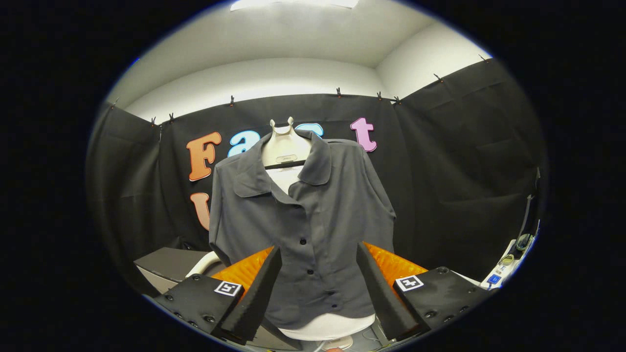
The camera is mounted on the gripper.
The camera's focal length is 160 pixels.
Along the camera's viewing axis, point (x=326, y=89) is 54.0 inches out.
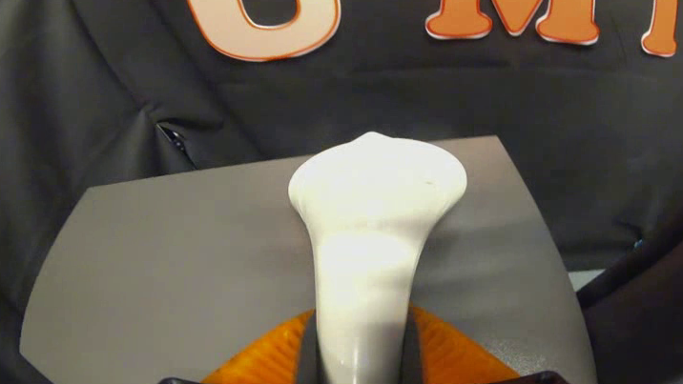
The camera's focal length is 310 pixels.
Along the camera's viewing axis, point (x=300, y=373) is 3.4 inches out.
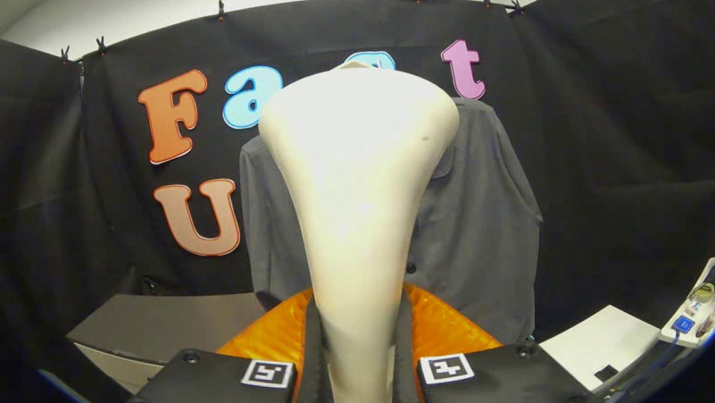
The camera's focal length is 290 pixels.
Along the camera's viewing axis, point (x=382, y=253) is 4.4 inches out.
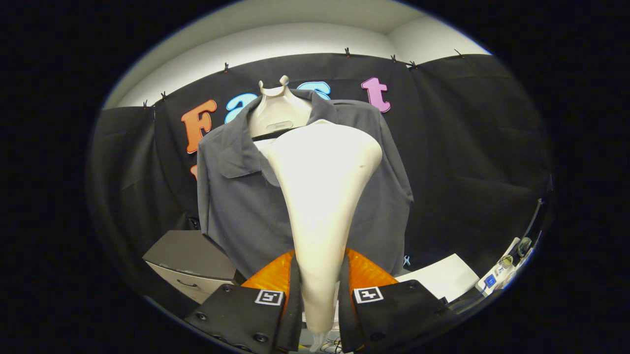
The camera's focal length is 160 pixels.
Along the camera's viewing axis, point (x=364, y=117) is 12.1 inches out.
